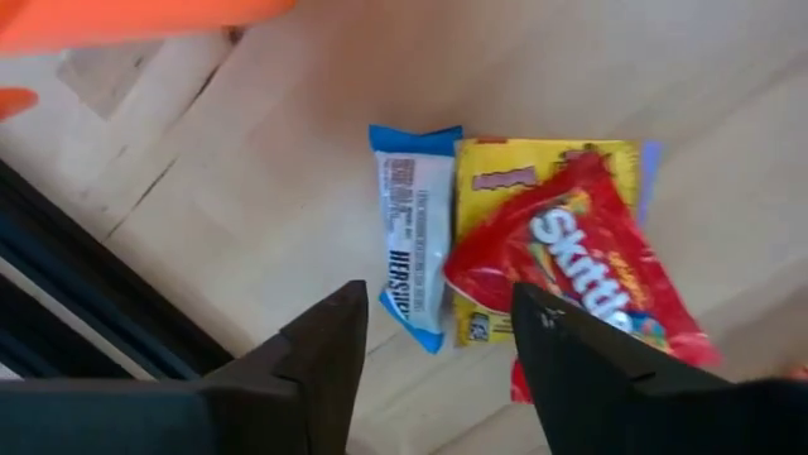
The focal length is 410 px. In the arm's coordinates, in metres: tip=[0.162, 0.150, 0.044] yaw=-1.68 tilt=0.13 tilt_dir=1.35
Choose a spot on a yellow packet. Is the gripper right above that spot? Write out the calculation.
Yellow packet: at (506, 190)
Going straight down, the gripper lands at: (449, 250)
Offset right in the image ~ 0.019 m
Offset up in the image ~ 0.019 m
Image right, in the arm's axes = (cos(yaw), sin(yaw)) = (cos(-1.68), sin(-1.68)) = (-0.109, -0.994)
Image up, in the arm's axes = (-sin(yaw), cos(yaw)) = (0.994, -0.109)
Move = offset right * image right + offset up * image up = 0.019 * (-0.109, -0.994) + 0.019 * (0.994, -0.109) = (0.017, -0.021) m
Goal = tip + move = (0.162, 0.150) + (0.017, -0.021) = (0.179, 0.129) m
Distance to move = sqrt(0.017**2 + (-0.021)**2) = 0.027 m
Lined up (within 0.02 m)? 0.027 >= 0.02, so no
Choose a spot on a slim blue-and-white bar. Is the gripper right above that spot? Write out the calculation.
Slim blue-and-white bar: at (407, 234)
Going straight down, the gripper lands at: (449, 250)
Offset right in the image ~ -0.016 m
Offset up in the image ~ 0.004 m
Image right, in the arm's axes = (cos(yaw), sin(yaw)) = (cos(-1.68), sin(-1.68)) = (-0.109, -0.994)
Image up, in the arm's axes = (-sin(yaw), cos(yaw)) = (0.994, -0.109)
Move = offset right * image right + offset up * image up = -0.016 * (-0.109, -0.994) + 0.004 * (0.994, -0.109) = (0.006, 0.015) m
Goal = tip + move = (0.162, 0.150) + (0.006, 0.015) = (0.168, 0.165) m
Distance to move = sqrt(0.006**2 + 0.015**2) = 0.016 m
Lined up (within 0.02 m)? 0.016 < 0.02, so yes
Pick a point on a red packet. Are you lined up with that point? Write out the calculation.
Red packet: at (575, 273)
Going straight down, the gripper lands at: (449, 250)
Offset right in the image ~ 0.043 m
Offset up in the image ~ -0.005 m
Image right, in the arm's axes = (cos(yaw), sin(yaw)) = (cos(-1.68), sin(-1.68)) = (-0.109, -0.994)
Image up, in the arm's axes = (-sin(yaw), cos(yaw)) = (0.994, -0.109)
Move = offset right * image right + offset up * image up = 0.043 * (-0.109, -0.994) + (-0.005) * (0.994, -0.109) = (-0.010, -0.042) m
Goal = tip + move = (0.162, 0.150) + (-0.010, -0.042) = (0.152, 0.108) m
Distance to move = sqrt((-0.010)**2 + (-0.042)**2) = 0.043 m
Lined up (within 0.02 m)? 0.043 >= 0.02, so no
